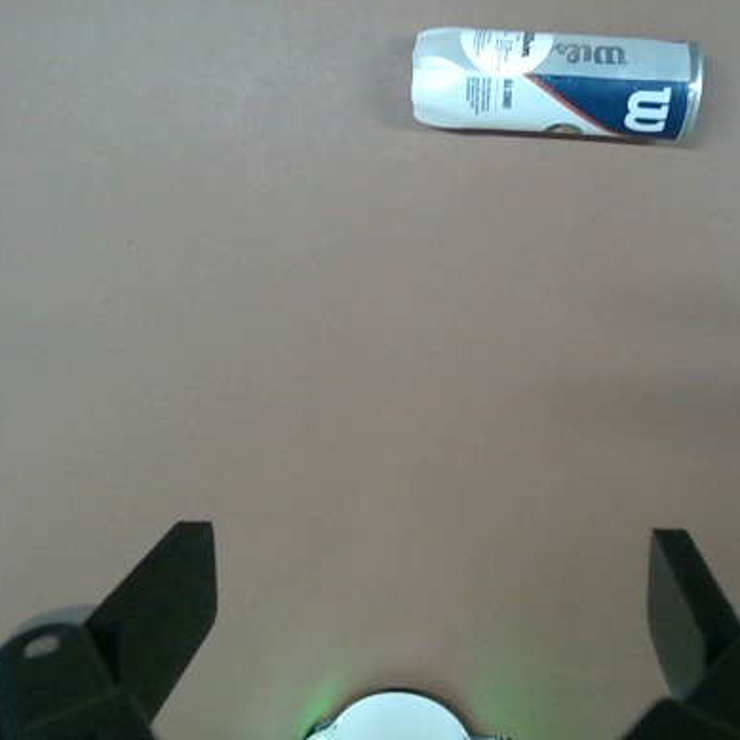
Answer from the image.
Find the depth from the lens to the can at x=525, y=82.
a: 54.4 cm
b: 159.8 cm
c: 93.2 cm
a
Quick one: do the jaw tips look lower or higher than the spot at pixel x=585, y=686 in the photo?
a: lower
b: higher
b
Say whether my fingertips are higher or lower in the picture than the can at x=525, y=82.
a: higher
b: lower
b
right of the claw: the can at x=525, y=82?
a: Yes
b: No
a
